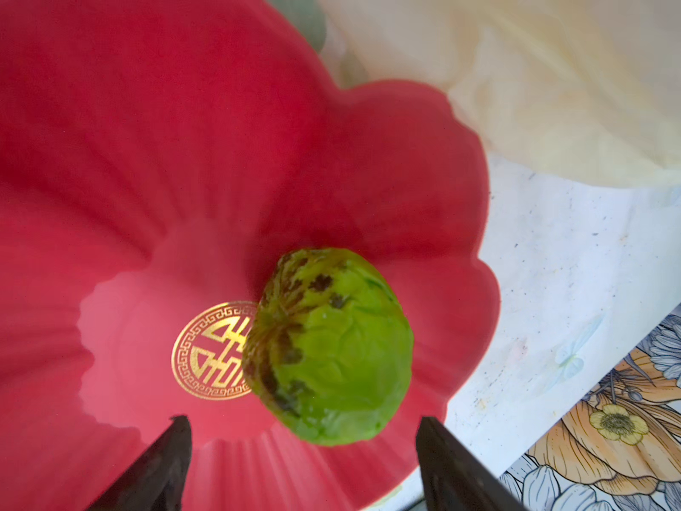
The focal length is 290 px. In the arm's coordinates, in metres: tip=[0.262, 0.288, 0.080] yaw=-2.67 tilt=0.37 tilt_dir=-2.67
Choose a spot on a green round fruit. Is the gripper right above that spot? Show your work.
Green round fruit: at (331, 350)
Going straight down, the gripper lands at: (301, 434)
Offset right in the picture ≈ 0.012 m
Offset up in the picture ≈ 0.025 m
Picture right, in the arm's axes = (cos(yaw), sin(yaw)) = (cos(-2.67), sin(-2.67)) = (-0.891, -0.454)
Picture up, in the arm's axes = (-sin(yaw), cos(yaw)) = (0.454, -0.891)
Move = offset right · picture right + offset up · picture up = 0.012 · (-0.891, -0.454) + 0.025 · (0.454, -0.891) = (0.001, -0.028) m
Goal = tip + move = (0.262, 0.288) + (0.001, -0.028) = (0.263, 0.260) m
Distance to move = √(0.001² + (-0.028)²) = 0.028 m
Lined up (within 0.02 m)? 0.028 ≥ 0.02, so no
